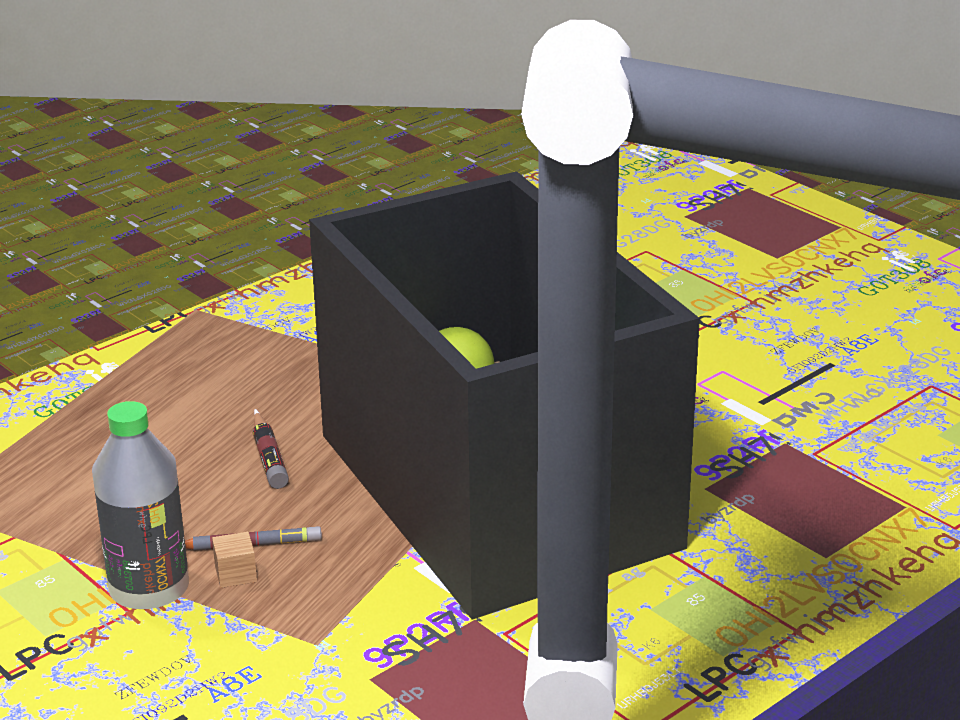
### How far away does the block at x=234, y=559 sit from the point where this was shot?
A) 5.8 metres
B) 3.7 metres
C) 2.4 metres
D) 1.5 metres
D)

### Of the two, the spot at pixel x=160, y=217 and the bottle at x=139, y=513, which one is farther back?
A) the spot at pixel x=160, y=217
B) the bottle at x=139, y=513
A)

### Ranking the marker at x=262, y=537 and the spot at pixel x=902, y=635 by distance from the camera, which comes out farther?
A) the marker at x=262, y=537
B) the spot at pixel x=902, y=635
A)

